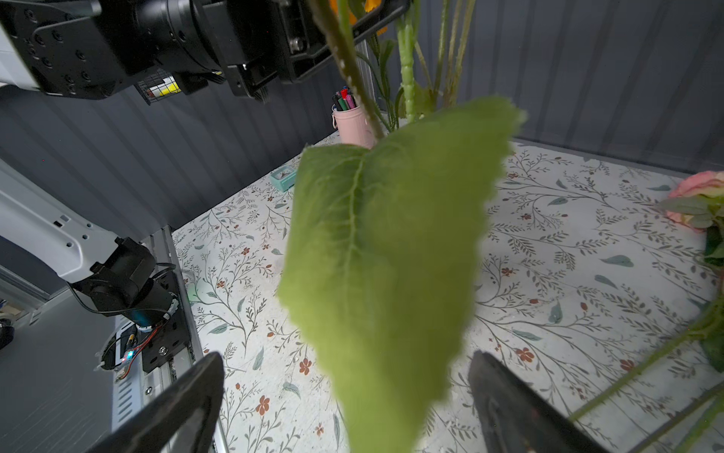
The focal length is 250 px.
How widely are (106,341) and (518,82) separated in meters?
0.941

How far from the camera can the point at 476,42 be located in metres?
0.564

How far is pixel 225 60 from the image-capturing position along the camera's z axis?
15.0 cm

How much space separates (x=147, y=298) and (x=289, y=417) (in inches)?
11.97

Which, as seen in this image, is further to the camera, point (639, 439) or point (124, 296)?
point (124, 296)

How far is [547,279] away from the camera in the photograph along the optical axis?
0.336m

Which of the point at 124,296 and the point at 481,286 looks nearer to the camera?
the point at 481,286

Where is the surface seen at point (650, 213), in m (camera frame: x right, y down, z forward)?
(0.431, -0.011, 0.364)

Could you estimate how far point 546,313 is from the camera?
30.9 cm

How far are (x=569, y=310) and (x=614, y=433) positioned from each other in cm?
11.2

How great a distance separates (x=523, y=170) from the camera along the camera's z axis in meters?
0.489

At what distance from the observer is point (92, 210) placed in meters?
0.599

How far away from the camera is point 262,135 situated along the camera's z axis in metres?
0.763

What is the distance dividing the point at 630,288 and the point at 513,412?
36.9cm

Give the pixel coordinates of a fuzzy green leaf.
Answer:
[384, 255]

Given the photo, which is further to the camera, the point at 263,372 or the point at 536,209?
the point at 536,209

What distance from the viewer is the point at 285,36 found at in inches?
6.19

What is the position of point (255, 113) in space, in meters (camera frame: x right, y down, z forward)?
(-0.274, -0.290, 0.727)
